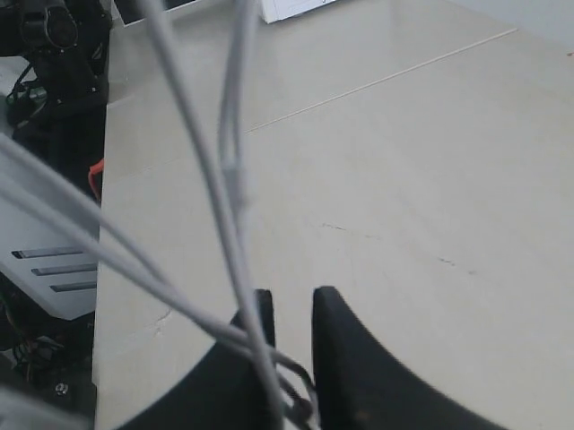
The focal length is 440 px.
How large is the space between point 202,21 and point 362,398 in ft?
4.012

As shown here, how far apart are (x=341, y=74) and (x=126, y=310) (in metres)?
0.513

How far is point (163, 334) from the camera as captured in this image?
0.438m

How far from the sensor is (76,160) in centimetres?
114.0

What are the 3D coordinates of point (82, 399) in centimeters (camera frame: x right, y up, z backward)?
(-17.1, -17.1, -37.6)

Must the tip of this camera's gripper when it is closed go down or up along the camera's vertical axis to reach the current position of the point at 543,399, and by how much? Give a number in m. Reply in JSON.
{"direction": "down", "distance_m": 0.109}

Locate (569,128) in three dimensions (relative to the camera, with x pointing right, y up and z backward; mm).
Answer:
(331, 81, -522)

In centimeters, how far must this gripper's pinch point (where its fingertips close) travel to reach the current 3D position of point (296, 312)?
31.2

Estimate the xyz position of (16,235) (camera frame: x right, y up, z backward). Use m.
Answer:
(-0.742, -0.104, -1.232)

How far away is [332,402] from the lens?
0.283ft

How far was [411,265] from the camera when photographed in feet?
1.411

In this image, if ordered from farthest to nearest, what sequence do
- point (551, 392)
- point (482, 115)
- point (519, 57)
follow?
point (519, 57) > point (482, 115) > point (551, 392)

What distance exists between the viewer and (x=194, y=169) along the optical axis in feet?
2.142

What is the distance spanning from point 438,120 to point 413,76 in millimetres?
134

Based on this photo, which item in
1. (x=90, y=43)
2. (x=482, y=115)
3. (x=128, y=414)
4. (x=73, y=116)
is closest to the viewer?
(x=128, y=414)

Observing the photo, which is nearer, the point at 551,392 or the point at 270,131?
the point at 551,392

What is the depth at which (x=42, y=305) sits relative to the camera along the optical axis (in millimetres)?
1369

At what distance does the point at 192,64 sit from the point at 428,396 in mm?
967

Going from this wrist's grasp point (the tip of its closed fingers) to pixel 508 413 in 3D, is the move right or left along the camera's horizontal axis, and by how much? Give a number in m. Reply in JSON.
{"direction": "right", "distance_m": 0.155}

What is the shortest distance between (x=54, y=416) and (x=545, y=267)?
1.403 ft

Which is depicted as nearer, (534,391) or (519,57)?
(534,391)

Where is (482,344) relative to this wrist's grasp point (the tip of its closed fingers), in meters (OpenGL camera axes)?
(0.156, -0.084, -0.236)

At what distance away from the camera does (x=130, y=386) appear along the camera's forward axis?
40.4 centimetres

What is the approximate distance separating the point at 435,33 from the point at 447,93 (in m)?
0.209

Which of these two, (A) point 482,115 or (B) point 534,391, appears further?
(A) point 482,115

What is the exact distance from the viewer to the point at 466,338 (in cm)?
36.3

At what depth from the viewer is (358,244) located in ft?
1.531
